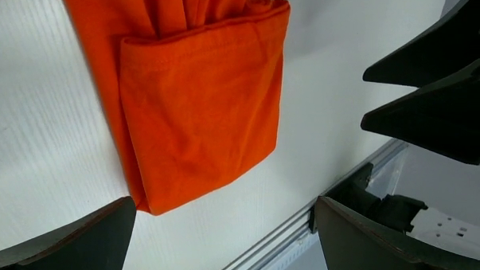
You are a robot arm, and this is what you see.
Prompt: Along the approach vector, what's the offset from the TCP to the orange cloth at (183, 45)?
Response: Approximately 130 millimetres.

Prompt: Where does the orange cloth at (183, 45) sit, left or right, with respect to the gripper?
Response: Looks like left.

